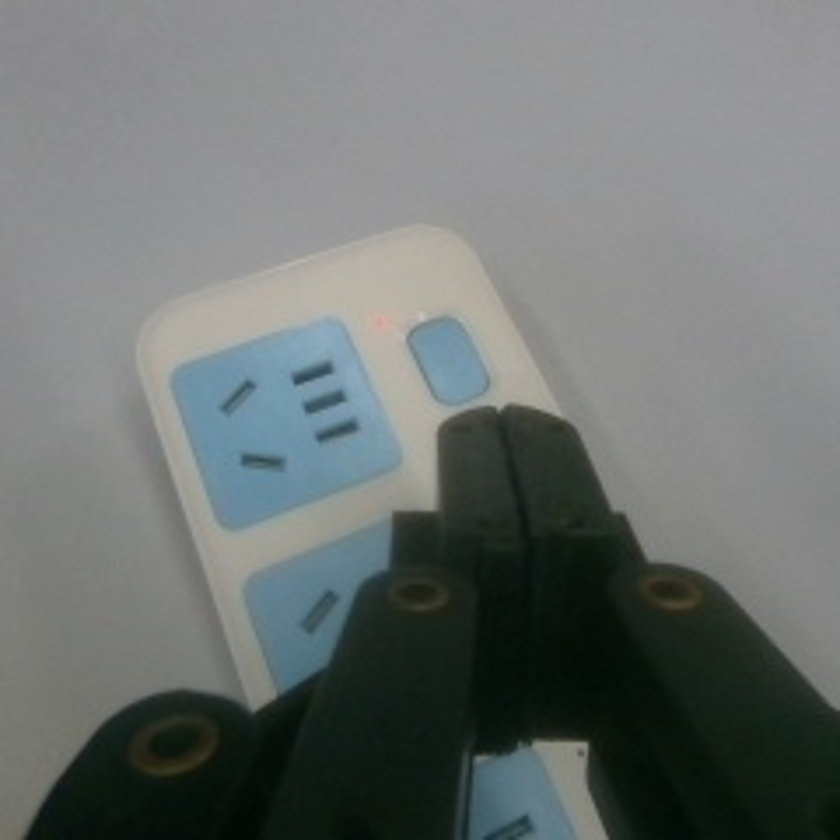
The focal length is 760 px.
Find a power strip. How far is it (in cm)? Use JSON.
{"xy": [313, 362], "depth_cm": 14.5}
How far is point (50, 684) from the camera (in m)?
0.147
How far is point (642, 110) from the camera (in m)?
0.219
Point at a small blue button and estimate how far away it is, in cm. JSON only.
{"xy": [442, 344], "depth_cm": 14.9}
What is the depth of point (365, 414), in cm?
14.2
